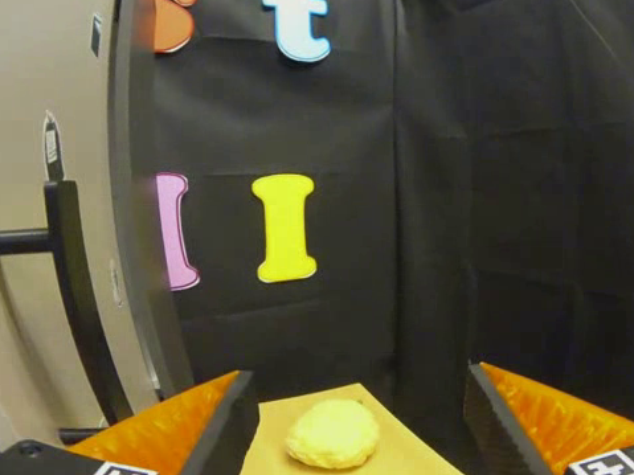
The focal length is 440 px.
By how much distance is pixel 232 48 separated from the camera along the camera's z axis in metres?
0.978

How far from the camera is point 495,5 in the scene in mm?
760

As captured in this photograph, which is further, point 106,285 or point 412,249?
point 412,249

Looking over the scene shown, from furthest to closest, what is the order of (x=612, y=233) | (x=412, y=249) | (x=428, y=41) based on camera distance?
1. (x=412, y=249)
2. (x=428, y=41)
3. (x=612, y=233)

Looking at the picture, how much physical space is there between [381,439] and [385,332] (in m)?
0.565

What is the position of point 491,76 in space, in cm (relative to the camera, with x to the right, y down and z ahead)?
(39.2, -40.5, 82.8)

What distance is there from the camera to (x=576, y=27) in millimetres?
588

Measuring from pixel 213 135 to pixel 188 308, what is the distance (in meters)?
0.512

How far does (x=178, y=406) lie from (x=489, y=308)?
948 mm

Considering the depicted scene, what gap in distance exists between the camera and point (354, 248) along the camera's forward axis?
4.025ft

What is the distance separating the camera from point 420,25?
1025 mm

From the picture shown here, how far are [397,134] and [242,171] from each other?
1.577 ft

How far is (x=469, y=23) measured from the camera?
2.800 feet

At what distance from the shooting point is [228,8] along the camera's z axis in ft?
3.109

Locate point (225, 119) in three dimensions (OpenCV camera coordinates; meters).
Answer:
(-0.236, -0.331, 1.015)

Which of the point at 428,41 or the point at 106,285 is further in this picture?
the point at 428,41

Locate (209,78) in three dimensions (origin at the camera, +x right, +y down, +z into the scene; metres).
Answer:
(-0.279, -0.444, 0.973)

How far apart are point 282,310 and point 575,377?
0.778 metres

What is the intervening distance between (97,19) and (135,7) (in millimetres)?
109

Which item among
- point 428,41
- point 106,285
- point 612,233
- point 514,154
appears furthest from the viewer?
point 428,41

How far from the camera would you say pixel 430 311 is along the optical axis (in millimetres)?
1174

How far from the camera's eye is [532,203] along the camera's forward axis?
2.580ft

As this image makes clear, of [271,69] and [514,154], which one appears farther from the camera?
[271,69]
